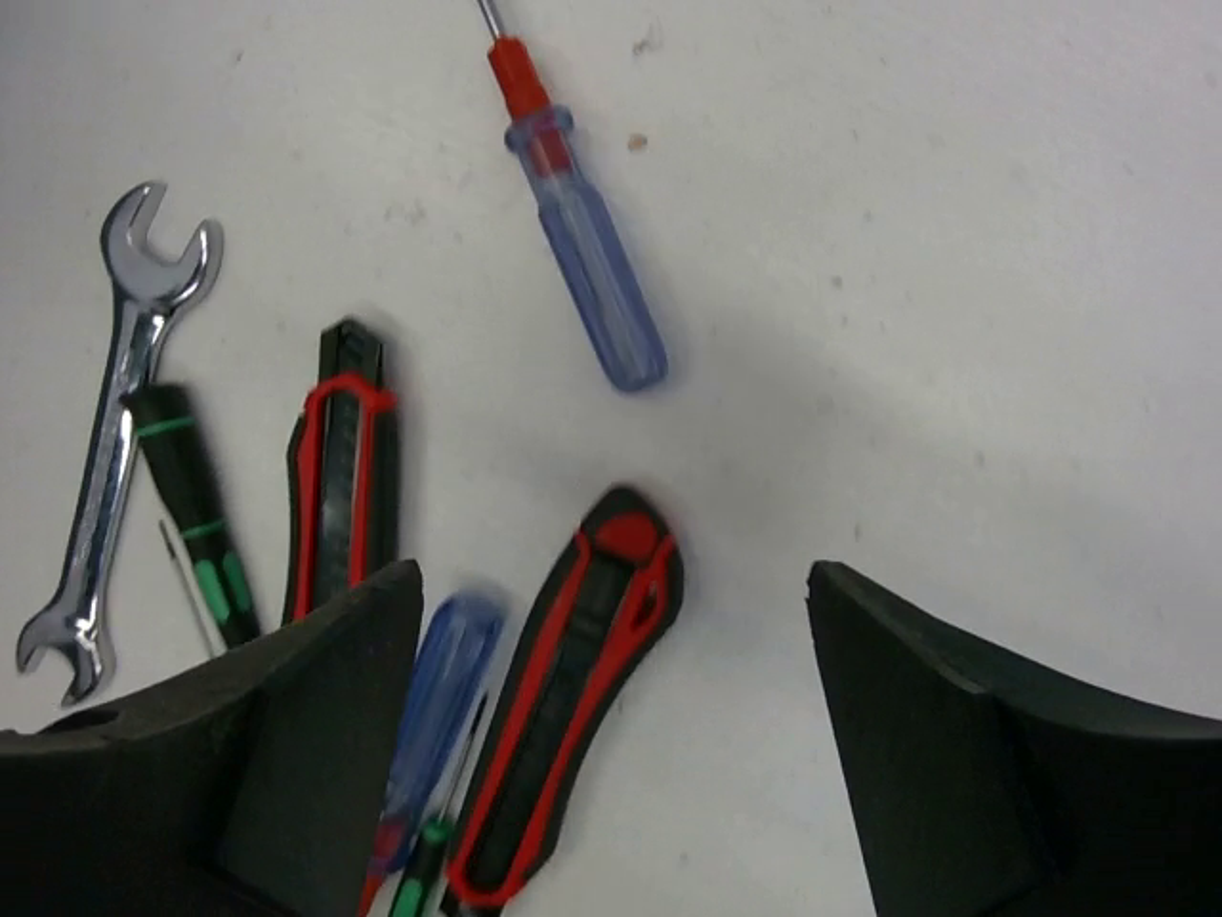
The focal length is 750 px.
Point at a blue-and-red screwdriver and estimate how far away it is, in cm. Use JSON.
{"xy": [585, 251], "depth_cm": 21.8}
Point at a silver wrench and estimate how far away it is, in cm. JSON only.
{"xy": [115, 440], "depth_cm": 25.1}
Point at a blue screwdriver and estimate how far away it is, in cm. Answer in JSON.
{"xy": [430, 726], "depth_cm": 23.9}
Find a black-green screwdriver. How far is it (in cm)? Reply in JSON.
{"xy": [191, 514], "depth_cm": 24.0}
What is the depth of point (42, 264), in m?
0.249
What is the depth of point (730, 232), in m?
0.221
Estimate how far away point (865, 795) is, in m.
0.114
